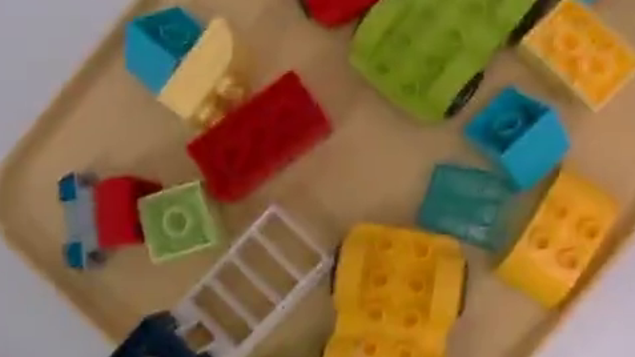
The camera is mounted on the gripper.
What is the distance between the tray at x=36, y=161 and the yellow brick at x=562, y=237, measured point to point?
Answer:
280 mm
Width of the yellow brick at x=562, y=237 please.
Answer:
33 mm
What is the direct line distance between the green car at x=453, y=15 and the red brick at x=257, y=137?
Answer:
111 mm
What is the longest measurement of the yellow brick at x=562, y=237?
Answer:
61 mm
